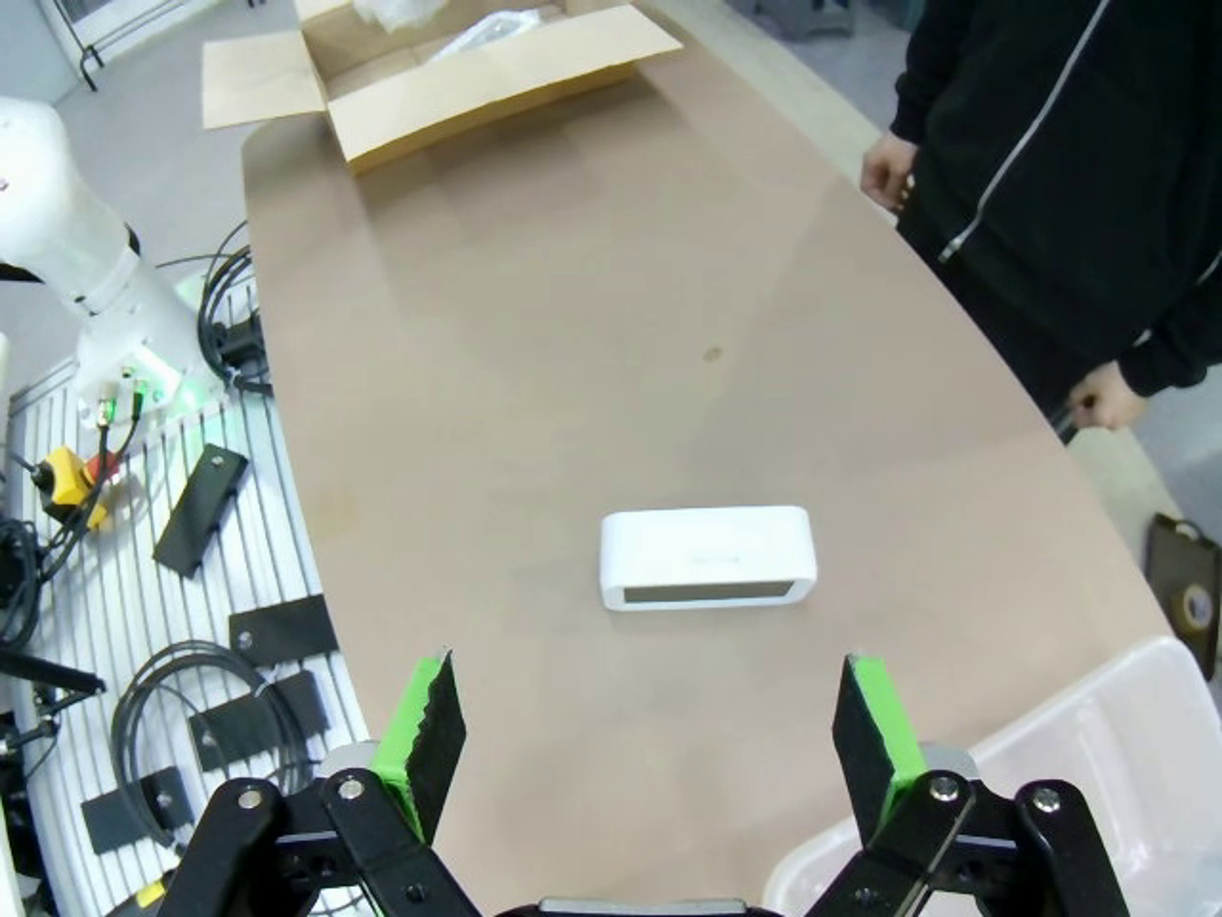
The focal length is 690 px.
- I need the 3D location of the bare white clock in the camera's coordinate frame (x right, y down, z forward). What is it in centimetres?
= (5.8, 5.1, 41.3)
